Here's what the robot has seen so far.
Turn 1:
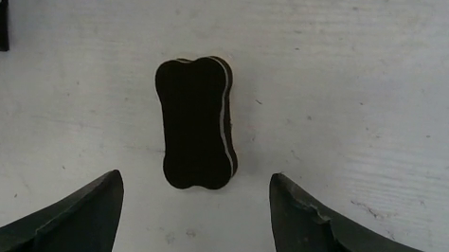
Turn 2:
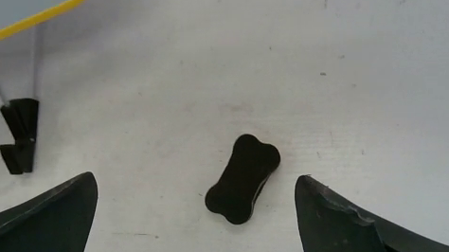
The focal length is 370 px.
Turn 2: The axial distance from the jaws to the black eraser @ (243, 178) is 8.7 cm.
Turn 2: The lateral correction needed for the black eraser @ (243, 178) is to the right.
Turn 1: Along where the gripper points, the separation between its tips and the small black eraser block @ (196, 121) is 5.1 cm.
